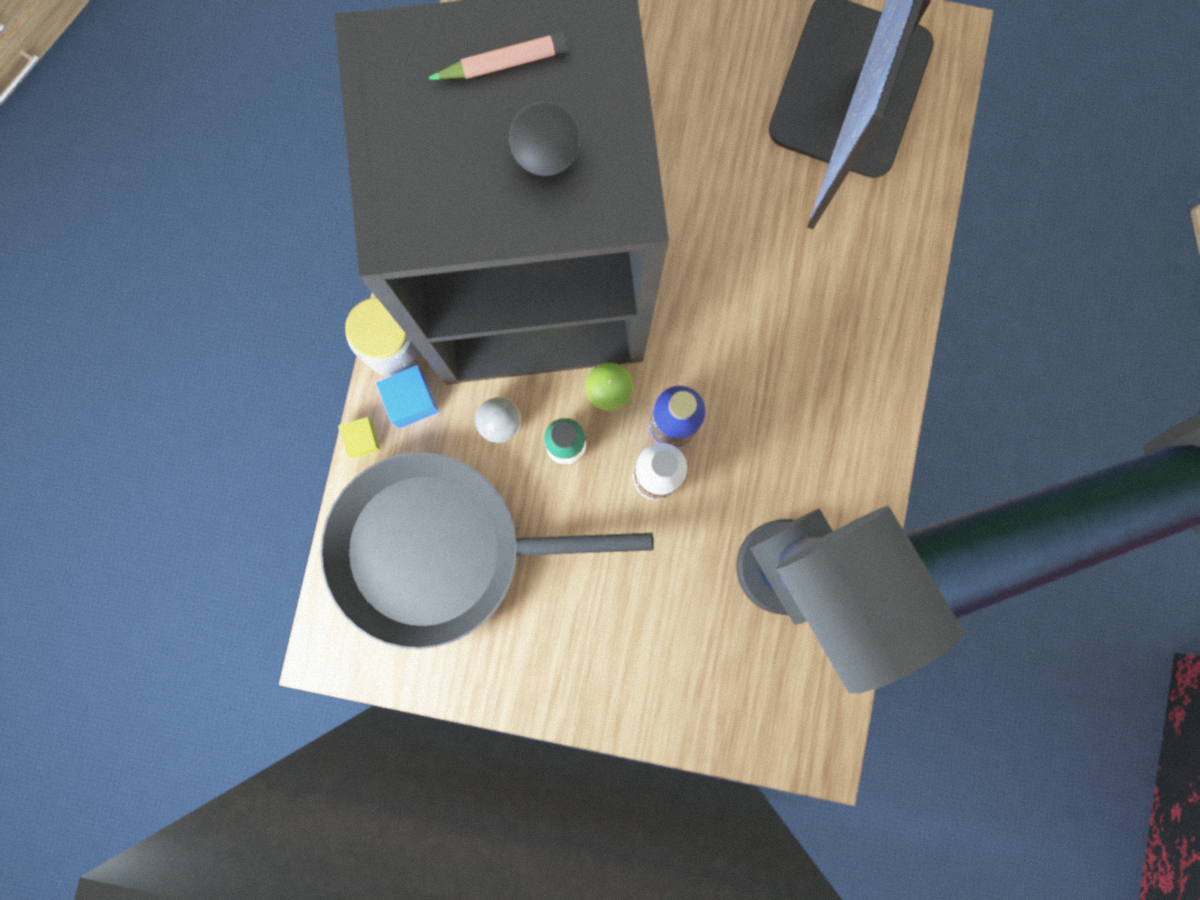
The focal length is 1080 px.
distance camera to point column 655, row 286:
1.0 m
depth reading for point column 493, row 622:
1.3 m
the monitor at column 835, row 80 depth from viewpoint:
1.4 m
